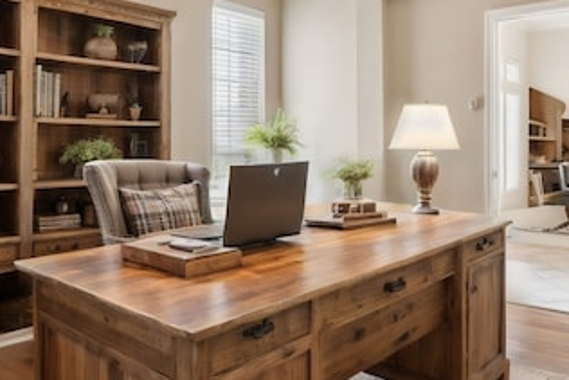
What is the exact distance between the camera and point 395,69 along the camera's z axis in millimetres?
4659

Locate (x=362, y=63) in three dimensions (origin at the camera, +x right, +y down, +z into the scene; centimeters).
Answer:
(71, -114, 474)

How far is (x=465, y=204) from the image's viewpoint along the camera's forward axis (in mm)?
4313

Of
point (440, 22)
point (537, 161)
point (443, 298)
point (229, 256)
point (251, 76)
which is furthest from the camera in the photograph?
point (537, 161)

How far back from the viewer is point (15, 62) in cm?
345

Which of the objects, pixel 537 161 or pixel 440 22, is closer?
pixel 440 22

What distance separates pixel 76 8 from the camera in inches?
141

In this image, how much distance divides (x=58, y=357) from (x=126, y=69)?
2.65m

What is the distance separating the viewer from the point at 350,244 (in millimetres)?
2054

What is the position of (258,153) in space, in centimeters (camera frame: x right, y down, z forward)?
(-22, -36, 534)

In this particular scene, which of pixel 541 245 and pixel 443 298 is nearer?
pixel 443 298

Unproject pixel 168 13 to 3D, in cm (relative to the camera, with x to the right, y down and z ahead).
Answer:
(-81, -128, 400)

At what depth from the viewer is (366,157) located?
4.79 meters

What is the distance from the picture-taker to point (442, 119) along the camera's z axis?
9.08ft

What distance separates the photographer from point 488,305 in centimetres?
236

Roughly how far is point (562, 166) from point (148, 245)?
632cm

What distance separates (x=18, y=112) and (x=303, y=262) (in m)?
2.38

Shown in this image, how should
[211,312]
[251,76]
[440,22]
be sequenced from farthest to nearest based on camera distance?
[251,76] > [440,22] > [211,312]

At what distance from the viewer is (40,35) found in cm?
380

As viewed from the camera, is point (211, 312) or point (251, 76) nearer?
point (211, 312)

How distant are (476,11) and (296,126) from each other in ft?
6.87

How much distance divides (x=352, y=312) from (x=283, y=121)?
3.65 meters

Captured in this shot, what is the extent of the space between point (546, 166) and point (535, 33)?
204 centimetres
